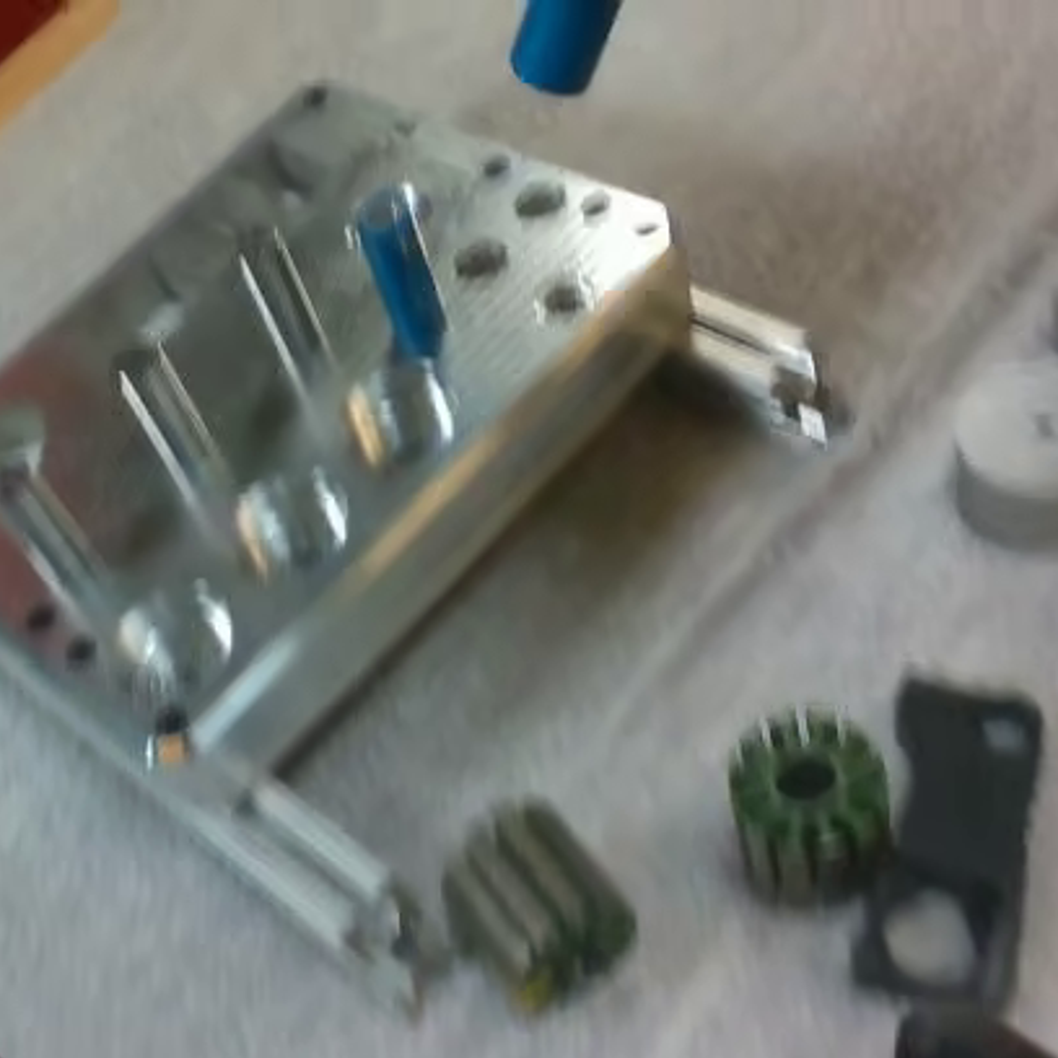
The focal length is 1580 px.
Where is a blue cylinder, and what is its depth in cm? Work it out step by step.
Pixel: (387, 219)
Endpoints: (383, 190), (419, 357)
Apparent size = √((419 − 383)² + (357 − 190)²) = 171 px
Real size ≈ 5.4 cm
Depth = focal length × real size ÷ apparent size = 1580 × 5.4 ÷ 171 = 49.9 cm
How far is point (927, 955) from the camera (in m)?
0.414
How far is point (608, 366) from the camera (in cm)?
51.8
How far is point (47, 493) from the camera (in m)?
0.484
